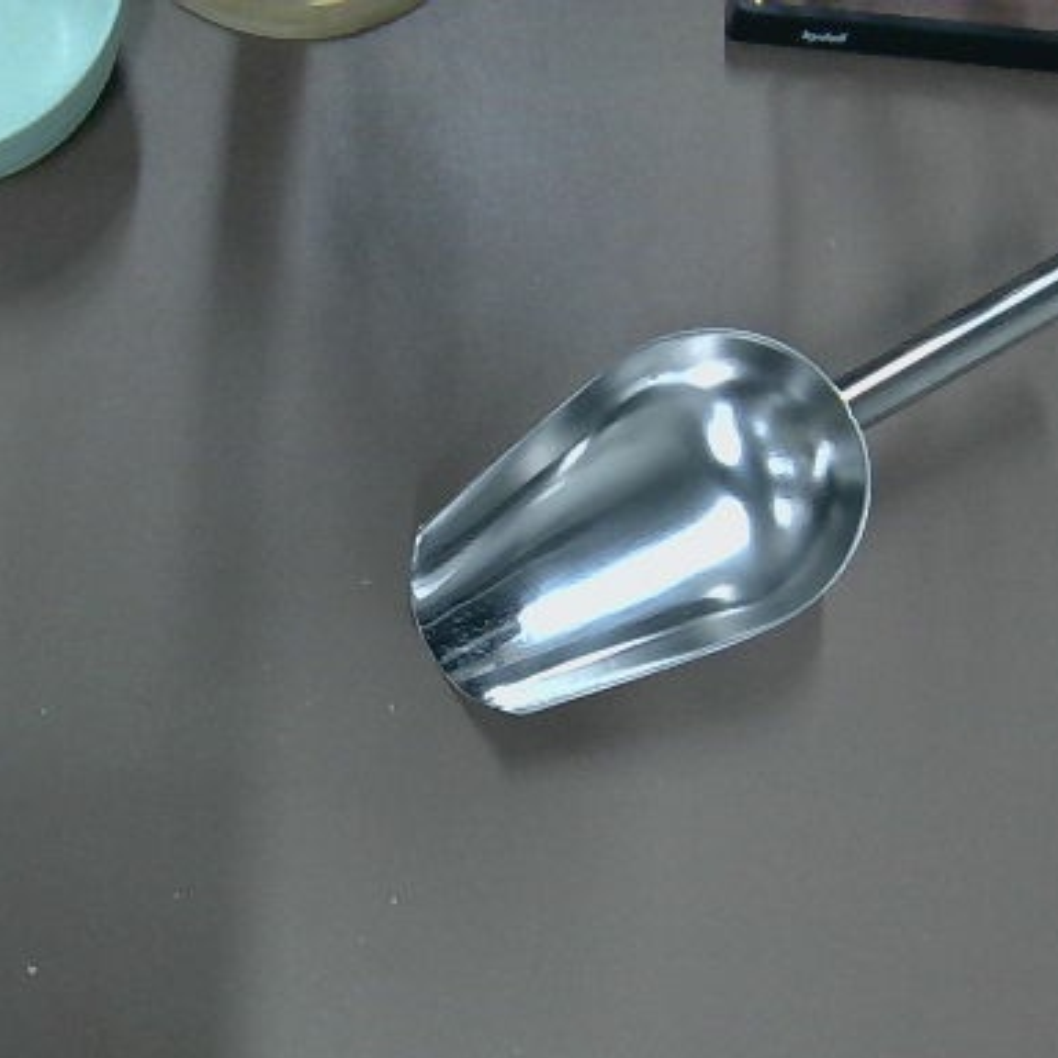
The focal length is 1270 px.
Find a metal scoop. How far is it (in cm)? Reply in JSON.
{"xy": [684, 502], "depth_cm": 40.6}
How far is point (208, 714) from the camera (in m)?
0.423
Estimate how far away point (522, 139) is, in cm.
45.3
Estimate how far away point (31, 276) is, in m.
0.443
